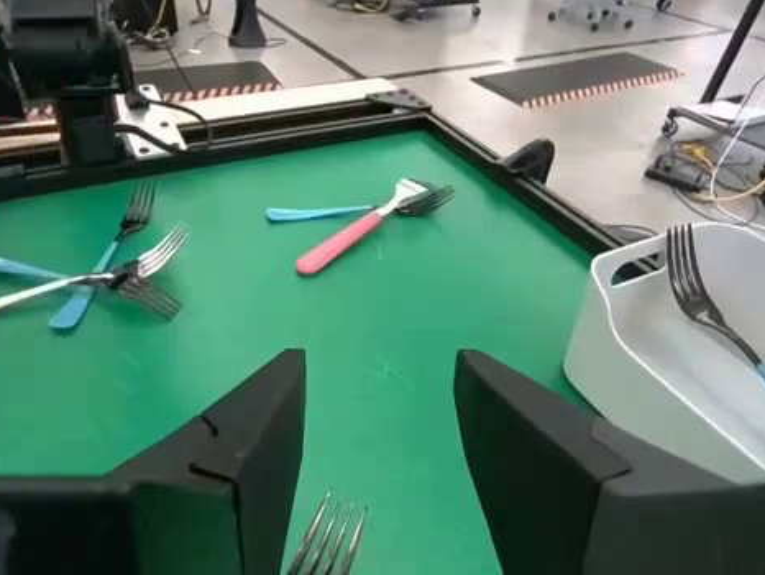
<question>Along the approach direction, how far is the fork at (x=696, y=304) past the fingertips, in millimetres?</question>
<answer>Still 225 millimetres.</answer>
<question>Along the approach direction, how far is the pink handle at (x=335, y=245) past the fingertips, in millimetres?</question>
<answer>Still 323 millimetres.</answer>
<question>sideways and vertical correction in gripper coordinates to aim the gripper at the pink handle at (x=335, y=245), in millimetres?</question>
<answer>The gripper should go 8 millimetres left and 68 millimetres down.</answer>
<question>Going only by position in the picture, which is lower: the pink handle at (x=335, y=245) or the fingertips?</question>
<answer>In the picture, the fingertips appear lower than the pink handle at (x=335, y=245).</answer>
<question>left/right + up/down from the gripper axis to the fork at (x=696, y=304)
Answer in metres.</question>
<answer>The sideways and vertical offset from the gripper's axis to the fork at (x=696, y=304) is 0.228 metres right and 0.079 metres down.</answer>
